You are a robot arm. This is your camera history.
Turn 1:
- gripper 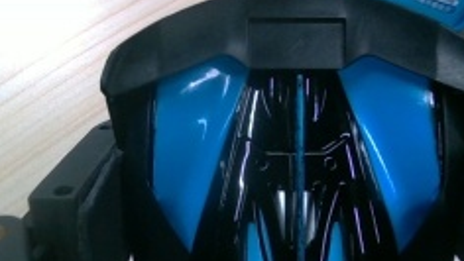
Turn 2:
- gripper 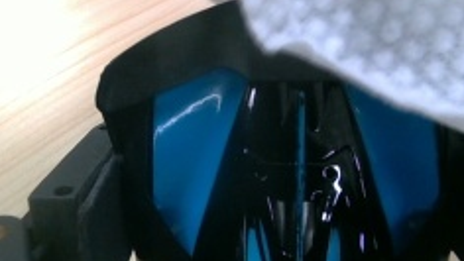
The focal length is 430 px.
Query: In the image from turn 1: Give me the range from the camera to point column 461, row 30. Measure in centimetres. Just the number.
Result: 26.9
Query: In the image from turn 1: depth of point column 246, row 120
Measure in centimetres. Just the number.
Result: 7.4
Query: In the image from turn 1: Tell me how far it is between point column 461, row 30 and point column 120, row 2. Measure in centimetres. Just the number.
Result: 21.8
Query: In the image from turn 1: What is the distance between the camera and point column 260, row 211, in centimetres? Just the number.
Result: 7.6
